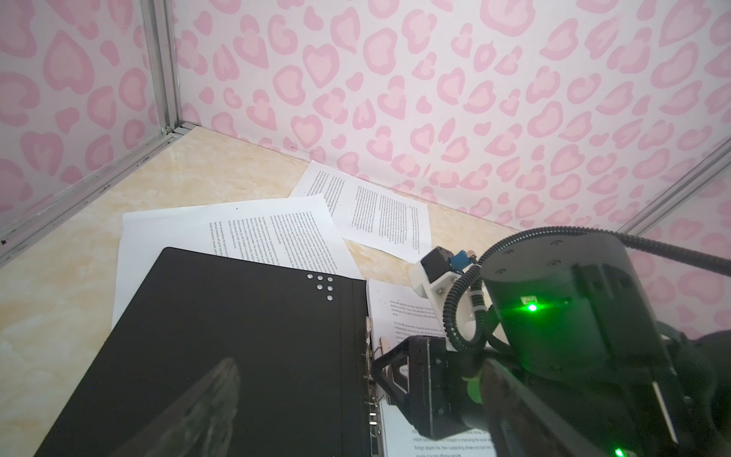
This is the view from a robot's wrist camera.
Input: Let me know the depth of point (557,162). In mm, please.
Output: Around 615 mm.
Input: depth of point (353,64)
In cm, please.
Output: I'd say 51.3 cm.
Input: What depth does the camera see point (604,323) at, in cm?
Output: 12.1 cm or so.
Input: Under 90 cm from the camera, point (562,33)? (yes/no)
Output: yes
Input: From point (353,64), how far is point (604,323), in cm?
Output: Estimated: 53.8 cm.
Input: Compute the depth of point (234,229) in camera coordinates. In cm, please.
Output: Approximately 38.8 cm.
